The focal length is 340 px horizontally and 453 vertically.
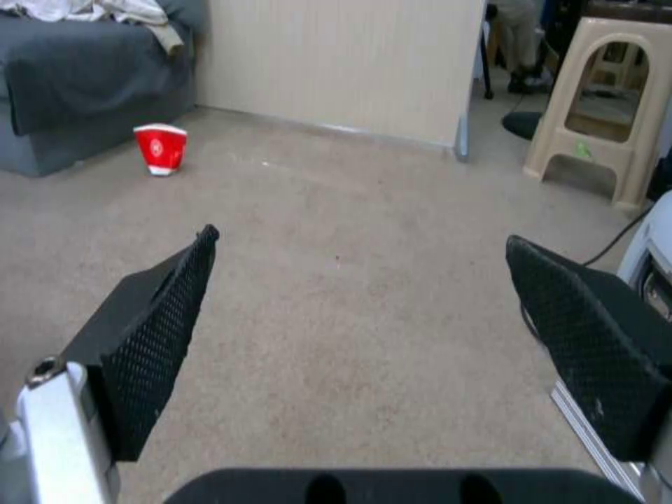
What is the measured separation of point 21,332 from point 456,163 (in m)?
1.271

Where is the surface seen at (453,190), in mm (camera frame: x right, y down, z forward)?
(374, -149, 1106)

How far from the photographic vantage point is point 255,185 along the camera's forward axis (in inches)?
40.44

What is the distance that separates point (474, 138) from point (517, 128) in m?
0.295

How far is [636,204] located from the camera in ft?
3.564

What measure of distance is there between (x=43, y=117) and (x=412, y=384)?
1.057 metres

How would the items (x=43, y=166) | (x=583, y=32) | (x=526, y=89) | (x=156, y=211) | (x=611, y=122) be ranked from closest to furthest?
(x=156, y=211)
(x=43, y=166)
(x=583, y=32)
(x=611, y=122)
(x=526, y=89)

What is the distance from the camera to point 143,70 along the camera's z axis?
3.845 ft

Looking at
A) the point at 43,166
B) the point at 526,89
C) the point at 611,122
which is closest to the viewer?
the point at 43,166

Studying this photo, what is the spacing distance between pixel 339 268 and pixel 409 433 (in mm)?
334

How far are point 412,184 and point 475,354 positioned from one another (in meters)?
0.617

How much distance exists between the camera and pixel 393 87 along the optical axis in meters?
1.391

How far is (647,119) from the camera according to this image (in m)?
1.000

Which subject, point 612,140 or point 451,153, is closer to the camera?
point 612,140

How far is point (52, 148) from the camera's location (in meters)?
0.959

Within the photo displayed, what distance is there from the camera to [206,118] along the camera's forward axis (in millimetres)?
1465

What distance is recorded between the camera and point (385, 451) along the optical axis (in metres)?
0.446

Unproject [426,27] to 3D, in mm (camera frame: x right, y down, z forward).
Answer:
(336, -636, 1292)

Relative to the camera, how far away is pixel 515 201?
3.516 feet

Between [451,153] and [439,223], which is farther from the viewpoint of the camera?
[451,153]

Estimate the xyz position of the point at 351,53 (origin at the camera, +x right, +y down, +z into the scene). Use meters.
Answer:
(0.053, -0.598, 1.377)

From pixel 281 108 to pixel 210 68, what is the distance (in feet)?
1.135
